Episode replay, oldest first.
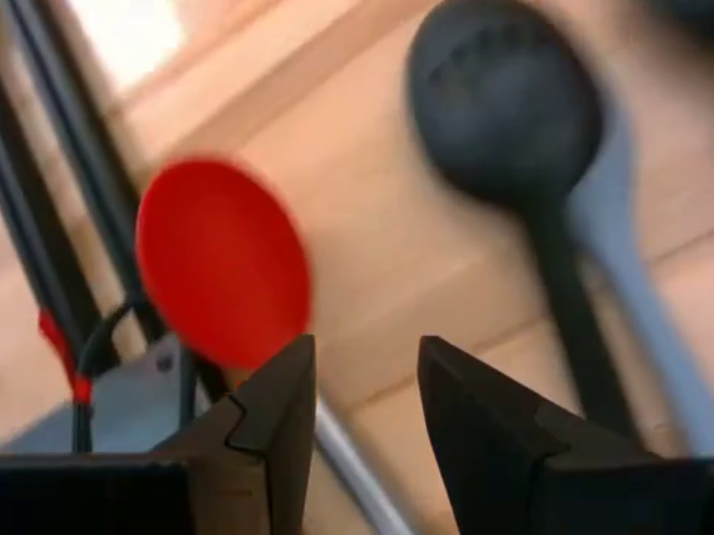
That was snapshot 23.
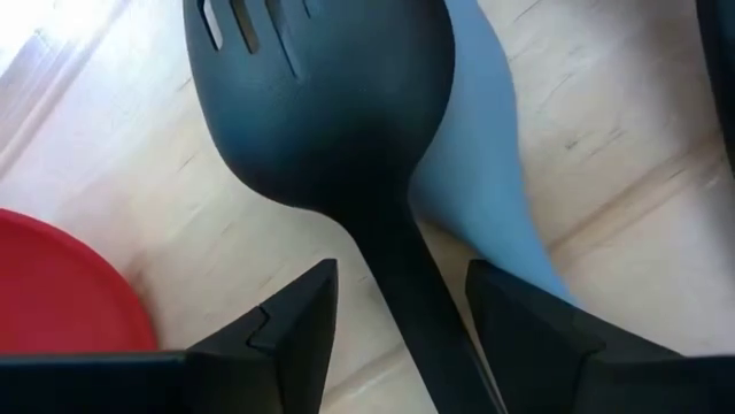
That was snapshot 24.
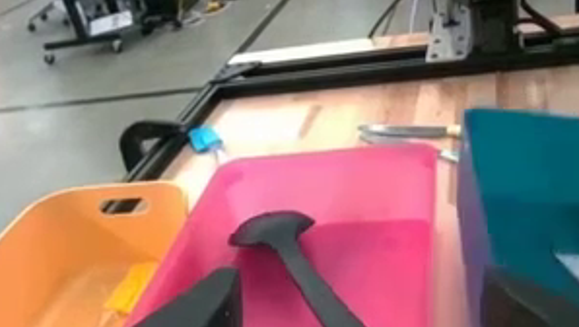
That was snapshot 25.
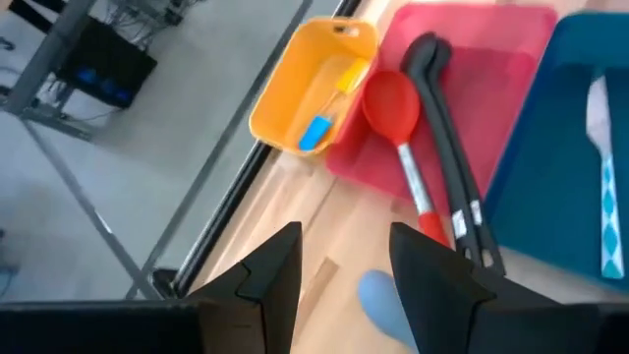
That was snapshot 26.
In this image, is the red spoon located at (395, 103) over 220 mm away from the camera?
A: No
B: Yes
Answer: B: Yes
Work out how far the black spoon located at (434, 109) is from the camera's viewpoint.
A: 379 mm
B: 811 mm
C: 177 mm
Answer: A: 379 mm
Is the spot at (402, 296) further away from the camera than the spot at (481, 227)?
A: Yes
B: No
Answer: B: No
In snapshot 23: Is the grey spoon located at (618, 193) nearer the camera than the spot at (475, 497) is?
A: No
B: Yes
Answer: A: No
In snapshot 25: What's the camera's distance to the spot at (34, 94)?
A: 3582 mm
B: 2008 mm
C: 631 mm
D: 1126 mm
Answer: A: 3582 mm
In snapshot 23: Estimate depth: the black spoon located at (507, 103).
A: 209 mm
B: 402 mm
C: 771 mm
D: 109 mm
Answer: A: 209 mm
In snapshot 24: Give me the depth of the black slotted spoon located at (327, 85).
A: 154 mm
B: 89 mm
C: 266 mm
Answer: B: 89 mm
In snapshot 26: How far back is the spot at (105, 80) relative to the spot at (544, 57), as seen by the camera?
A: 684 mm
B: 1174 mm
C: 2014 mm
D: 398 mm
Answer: C: 2014 mm
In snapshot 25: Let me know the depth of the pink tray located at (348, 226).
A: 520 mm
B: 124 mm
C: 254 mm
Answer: A: 520 mm
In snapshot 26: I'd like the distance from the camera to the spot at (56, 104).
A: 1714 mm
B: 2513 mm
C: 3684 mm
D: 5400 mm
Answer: B: 2513 mm
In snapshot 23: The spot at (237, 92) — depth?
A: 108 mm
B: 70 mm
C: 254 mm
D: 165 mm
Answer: C: 254 mm
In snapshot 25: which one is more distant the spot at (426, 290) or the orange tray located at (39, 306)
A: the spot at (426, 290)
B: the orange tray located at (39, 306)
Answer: B: the orange tray located at (39, 306)
